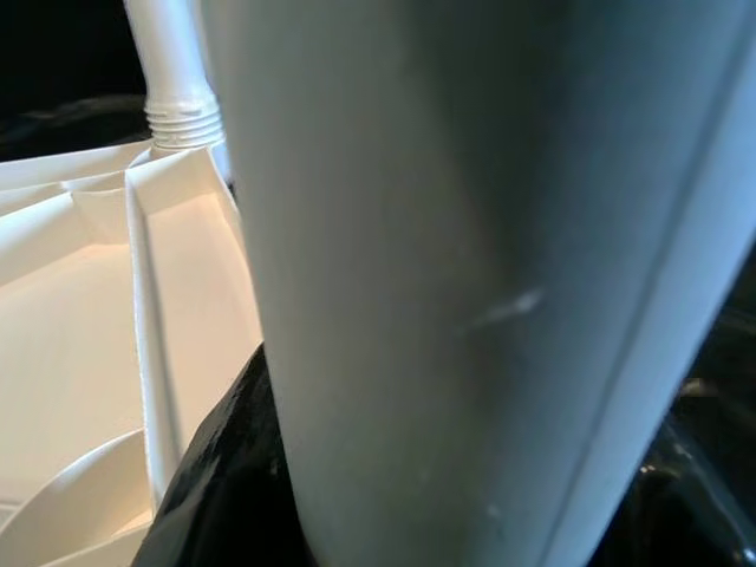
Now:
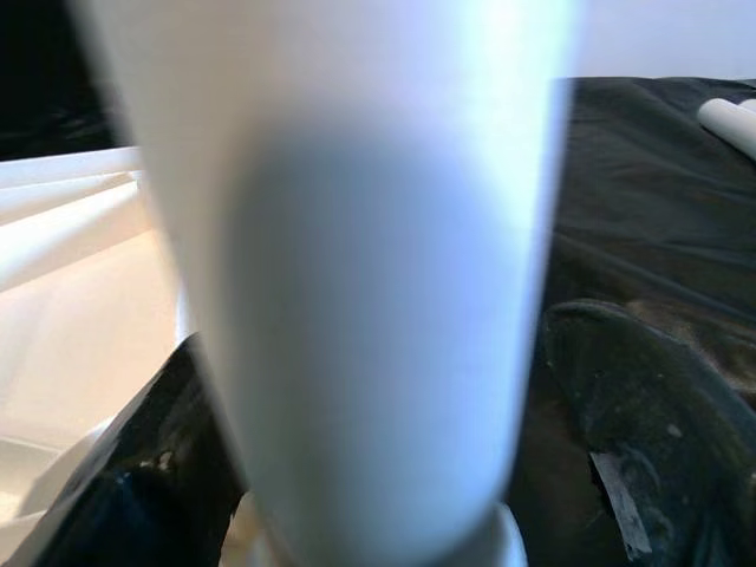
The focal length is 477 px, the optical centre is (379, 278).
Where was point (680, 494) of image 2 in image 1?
on the gripper
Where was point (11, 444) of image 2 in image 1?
out of view
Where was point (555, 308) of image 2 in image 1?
on the gripper
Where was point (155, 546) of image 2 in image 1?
on the gripper
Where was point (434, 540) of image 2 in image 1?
out of view
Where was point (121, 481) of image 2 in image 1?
on the gripper
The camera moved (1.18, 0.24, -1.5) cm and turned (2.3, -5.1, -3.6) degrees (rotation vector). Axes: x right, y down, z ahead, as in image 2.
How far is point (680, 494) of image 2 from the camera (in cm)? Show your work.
In image 1: it moves with the camera, so can't triangulate
Estimated depth ~ 6.3 cm
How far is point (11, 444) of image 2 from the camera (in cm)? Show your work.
In image 1: out of view, so can't triangulate
Estimated depth ~ 17.0 cm
